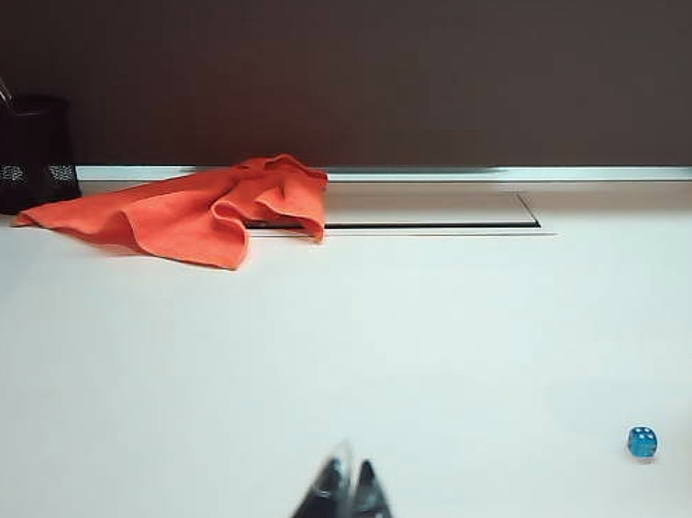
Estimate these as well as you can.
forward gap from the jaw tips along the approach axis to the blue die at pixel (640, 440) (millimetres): 181
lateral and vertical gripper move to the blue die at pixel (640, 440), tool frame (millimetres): 132 to the right, 184 down
